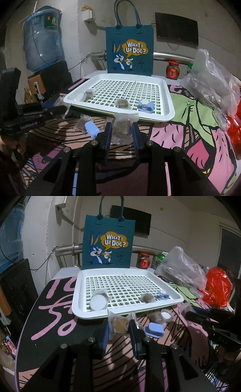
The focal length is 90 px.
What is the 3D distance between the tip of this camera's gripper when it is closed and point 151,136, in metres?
0.09

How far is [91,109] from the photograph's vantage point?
8.32 inches

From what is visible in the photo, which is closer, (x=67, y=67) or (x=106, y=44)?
(x=106, y=44)

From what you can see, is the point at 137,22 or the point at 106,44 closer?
the point at 137,22

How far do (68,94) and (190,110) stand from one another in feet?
1.30

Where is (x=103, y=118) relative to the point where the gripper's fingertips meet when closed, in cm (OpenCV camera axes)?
(-4.5, 0.8, 10.0)

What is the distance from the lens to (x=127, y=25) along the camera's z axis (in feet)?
3.96

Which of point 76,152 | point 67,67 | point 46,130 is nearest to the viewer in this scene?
point 76,152

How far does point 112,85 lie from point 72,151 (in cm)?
32.3

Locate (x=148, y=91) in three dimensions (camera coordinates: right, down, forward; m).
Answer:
(0.094, -0.033, 0.315)

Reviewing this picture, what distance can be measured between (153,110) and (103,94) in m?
0.17

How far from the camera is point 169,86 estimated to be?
361 mm

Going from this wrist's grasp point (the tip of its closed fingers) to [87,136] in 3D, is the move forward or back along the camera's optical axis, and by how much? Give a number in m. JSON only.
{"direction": "forward", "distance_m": 0.054}

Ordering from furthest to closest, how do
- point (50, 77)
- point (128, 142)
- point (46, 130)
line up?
point (50, 77) → point (46, 130) → point (128, 142)

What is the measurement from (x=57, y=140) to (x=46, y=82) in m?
0.37

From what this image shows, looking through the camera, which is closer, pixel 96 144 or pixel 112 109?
pixel 96 144

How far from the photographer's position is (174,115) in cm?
17.6

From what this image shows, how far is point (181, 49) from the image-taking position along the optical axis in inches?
44.73

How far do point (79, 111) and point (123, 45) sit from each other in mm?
399

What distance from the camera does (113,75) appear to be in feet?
1.37

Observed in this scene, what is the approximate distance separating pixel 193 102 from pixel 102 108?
0.30 metres

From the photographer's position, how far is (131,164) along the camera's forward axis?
0.13 m

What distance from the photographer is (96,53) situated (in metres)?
0.58

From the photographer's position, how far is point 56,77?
432 millimetres

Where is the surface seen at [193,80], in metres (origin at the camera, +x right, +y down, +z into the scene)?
(0.299, -0.087, 0.291)

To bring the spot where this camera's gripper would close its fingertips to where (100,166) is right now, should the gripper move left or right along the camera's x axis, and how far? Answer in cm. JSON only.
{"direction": "left", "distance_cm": 3.7}

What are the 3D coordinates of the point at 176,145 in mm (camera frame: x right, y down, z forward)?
(112, 90, 147)
